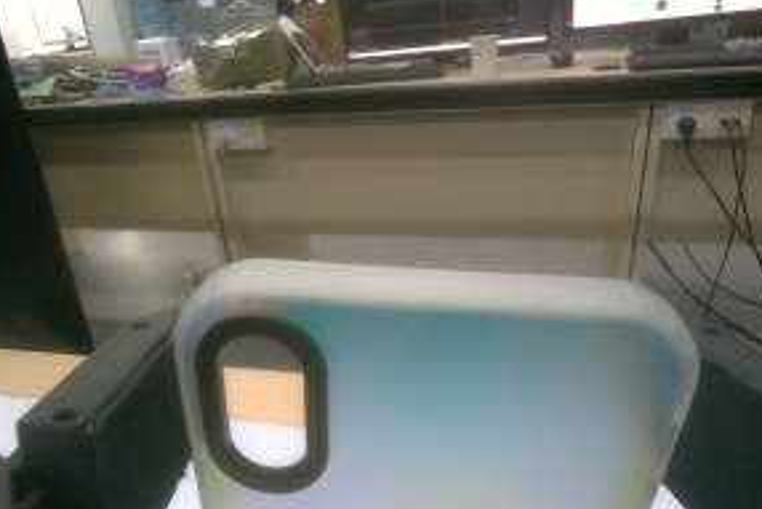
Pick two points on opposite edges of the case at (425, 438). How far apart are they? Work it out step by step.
Real size ≈ 6.6 cm
Opposite edges: (190, 438), (675, 438)
Size in the image = 675 − 190 = 485 px
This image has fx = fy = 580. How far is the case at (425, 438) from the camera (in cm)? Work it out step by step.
Depth = focal length × real size ÷ size in the image = 580 × 6.6 ÷ 485 = 7.9 cm
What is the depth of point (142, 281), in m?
2.392
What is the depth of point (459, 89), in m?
1.354
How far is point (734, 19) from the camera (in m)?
1.622
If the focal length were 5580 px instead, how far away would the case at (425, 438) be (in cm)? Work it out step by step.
Depth = focal length × real size ÷ size in the image = 5580 × 6.6 ÷ 485 = 75.9 cm
